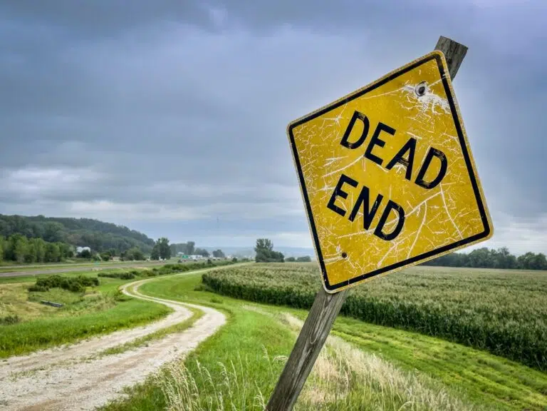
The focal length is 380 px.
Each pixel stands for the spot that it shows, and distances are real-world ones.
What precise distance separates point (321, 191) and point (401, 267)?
71cm

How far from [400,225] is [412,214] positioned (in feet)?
0.31

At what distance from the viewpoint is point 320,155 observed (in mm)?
2604

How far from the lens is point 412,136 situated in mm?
2279

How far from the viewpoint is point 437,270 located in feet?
176

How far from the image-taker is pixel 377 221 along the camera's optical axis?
2.30 metres

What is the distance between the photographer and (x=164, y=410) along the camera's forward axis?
6.68 m

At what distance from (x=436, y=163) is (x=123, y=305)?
27877mm

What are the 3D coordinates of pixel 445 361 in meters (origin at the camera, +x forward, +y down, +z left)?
(19.16, 7.80, -8.62)

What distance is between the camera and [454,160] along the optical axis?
7.11 feet

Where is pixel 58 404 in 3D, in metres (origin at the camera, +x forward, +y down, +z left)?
(7.42, 3.85, 4.18)

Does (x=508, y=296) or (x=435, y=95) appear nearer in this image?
(x=435, y=95)

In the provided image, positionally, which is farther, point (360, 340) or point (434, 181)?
point (360, 340)

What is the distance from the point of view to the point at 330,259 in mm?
2449

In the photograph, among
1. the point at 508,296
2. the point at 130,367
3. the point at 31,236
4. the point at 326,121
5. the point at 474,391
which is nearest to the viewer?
the point at 326,121

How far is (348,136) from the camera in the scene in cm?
250

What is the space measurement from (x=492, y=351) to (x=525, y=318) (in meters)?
3.63

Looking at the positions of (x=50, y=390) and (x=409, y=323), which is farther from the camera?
(x=409, y=323)

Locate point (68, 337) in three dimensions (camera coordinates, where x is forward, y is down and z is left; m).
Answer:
(14.05, 4.83, 7.53)

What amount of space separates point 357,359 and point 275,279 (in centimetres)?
3900

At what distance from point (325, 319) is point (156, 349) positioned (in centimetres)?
1183

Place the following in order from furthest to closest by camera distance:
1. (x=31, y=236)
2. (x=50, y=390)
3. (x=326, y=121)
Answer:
(x=31, y=236)
(x=50, y=390)
(x=326, y=121)

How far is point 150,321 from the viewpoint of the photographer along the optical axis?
20109mm
